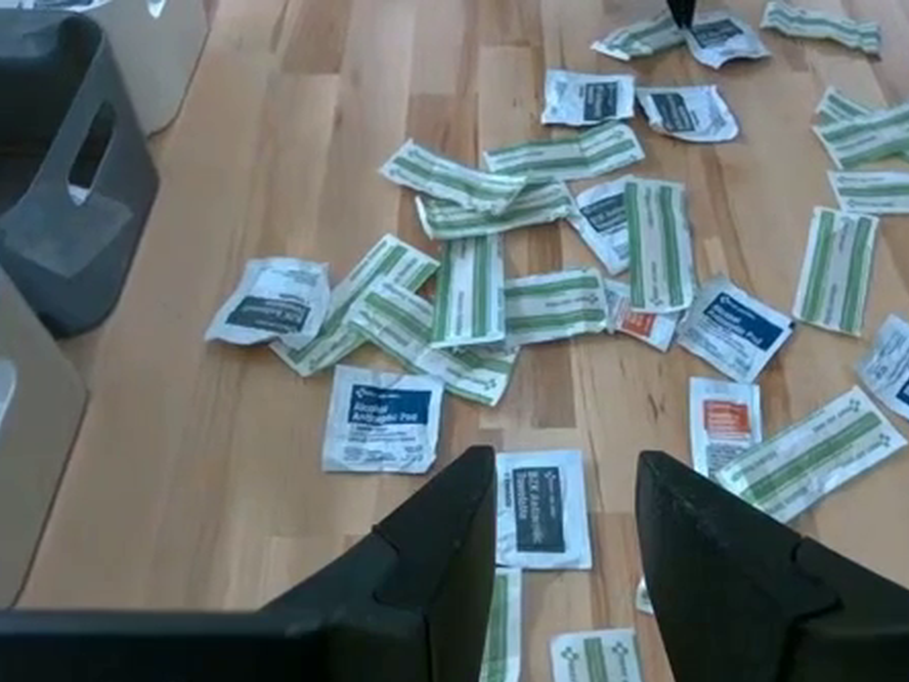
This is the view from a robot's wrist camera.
> Gripper stays still; the green-and-white bandage strip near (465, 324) moves. Left or right in the image to align?
A) right
B) left
A
> Picture the gripper moving 0.09 meters forward the way it points: would its fingertips end up past the green-and-white bandage strip?
A) Yes
B) No
B
